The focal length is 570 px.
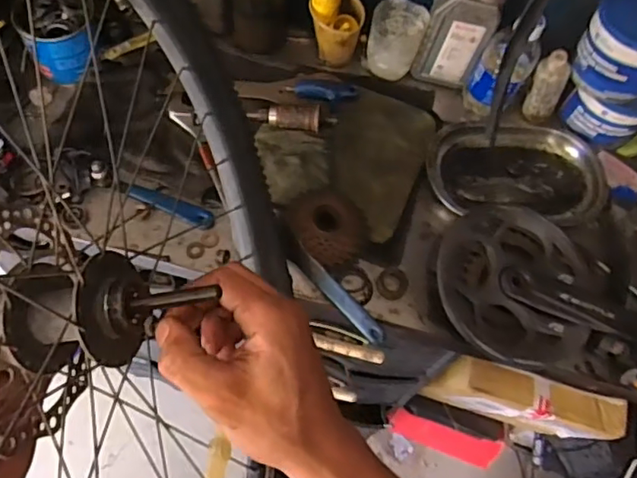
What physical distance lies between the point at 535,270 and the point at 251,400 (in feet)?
1.487

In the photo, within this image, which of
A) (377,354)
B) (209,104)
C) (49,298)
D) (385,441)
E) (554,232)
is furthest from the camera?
(385,441)

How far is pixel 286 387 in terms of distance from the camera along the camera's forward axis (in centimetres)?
31.4

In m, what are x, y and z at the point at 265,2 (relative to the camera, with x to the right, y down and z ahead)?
(-0.069, -0.305, 0.711)

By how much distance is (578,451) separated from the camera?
1158 mm

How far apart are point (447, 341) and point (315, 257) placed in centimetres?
17.4

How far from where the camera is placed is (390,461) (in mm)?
1409

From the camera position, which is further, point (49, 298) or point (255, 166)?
point (255, 166)

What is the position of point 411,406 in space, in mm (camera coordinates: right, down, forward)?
(189, 345, 1221)

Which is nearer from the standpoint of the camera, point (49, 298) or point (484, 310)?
point (49, 298)

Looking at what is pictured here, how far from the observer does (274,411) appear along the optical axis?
0.315m

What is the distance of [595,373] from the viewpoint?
2.123 ft

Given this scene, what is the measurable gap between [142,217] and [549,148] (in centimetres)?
53.8

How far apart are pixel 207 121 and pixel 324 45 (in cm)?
28.7

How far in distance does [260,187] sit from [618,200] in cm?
45.5

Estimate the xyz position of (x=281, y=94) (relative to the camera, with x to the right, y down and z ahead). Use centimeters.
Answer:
(-5.1, -19.7, 76.1)

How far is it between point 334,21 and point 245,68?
13.7 cm

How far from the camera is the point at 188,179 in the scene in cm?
71.3

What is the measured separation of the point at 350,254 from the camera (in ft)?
2.216

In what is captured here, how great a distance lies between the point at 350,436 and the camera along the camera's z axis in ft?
1.126

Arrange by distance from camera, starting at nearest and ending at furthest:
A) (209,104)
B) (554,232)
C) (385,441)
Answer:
(209,104) → (554,232) → (385,441)

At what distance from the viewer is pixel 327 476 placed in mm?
325

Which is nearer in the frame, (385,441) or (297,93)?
(297,93)
